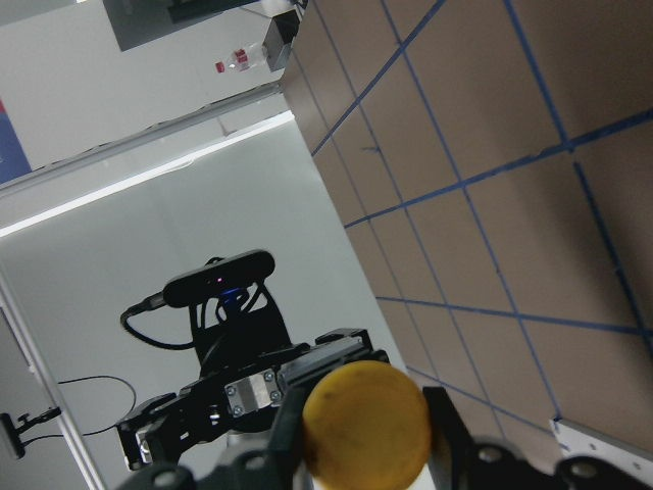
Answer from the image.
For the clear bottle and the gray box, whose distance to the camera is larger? the clear bottle
